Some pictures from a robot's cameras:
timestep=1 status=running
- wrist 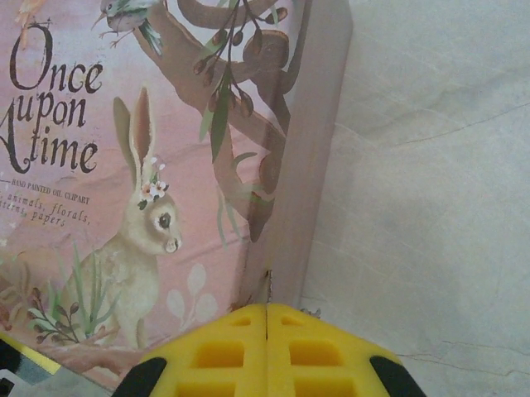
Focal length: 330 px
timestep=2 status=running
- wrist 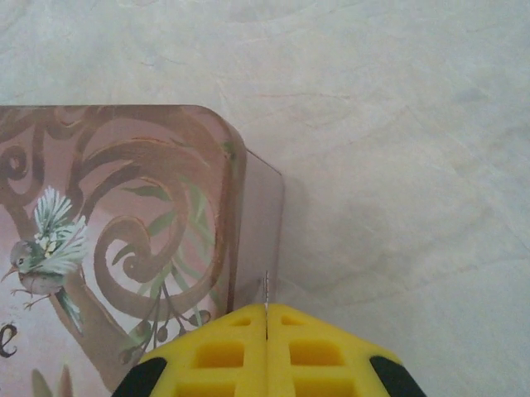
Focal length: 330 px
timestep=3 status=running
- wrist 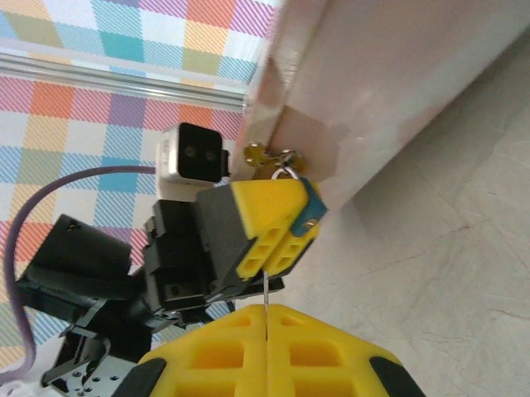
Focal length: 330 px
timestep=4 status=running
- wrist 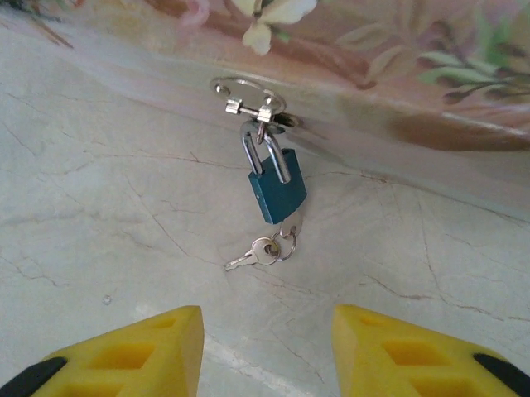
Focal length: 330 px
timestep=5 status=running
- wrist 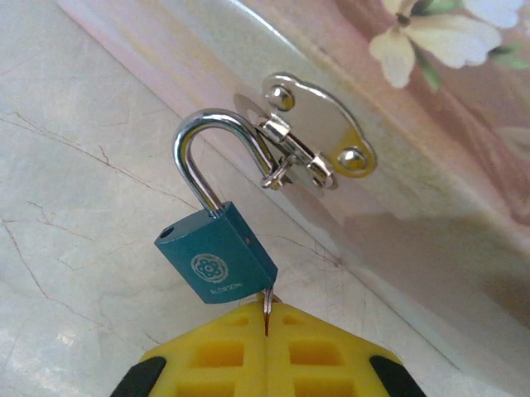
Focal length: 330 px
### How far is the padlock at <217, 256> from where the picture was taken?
About 8.7 cm.

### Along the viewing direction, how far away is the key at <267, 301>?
About 8.9 cm.

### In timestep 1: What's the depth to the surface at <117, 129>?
About 10.6 cm.

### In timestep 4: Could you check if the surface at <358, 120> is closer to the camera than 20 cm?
Yes.

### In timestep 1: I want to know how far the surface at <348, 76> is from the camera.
About 16.6 cm.

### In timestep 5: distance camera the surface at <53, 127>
About 12.1 cm.

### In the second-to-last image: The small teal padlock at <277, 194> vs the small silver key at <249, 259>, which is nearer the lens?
The small teal padlock.

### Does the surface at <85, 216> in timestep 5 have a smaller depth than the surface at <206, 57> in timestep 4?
No.

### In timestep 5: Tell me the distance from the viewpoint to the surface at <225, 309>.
About 12.0 cm.

